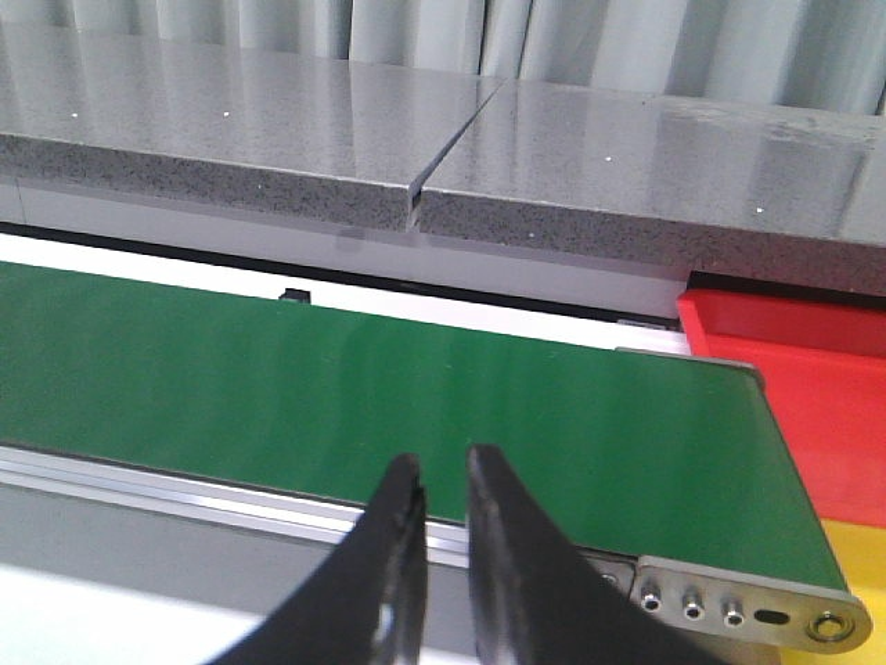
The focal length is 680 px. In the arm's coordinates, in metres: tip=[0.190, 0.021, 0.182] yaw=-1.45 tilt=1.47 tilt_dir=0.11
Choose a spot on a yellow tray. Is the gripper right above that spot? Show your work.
Yellow tray: at (867, 554)
Spot straight below the gripper: below the picture
Error right in the picture ≈ 0.212 m
Error up in the picture ≈ 0.156 m
Picture right, in the arm's axes = (cos(yaw), sin(yaw)) = (cos(-1.45), sin(-1.45)) = (0.121, -0.993)
Picture up, in the arm's axes = (-sin(yaw), cos(yaw)) = (0.993, 0.121)
Move = error right · picture right + error up · picture up = 0.212 · (0.121, -0.993) + 0.156 · (0.993, 0.121) = (0.181, -0.192) m
Goal = tip + move = (0.190, 0.021) + (0.181, -0.192) = (0.371, -0.171) m
Distance to move = √(0.181² + (-0.192)²) = 0.264 m
Lined up (within 0.02 m)? 0.264 ≥ 0.02, so no
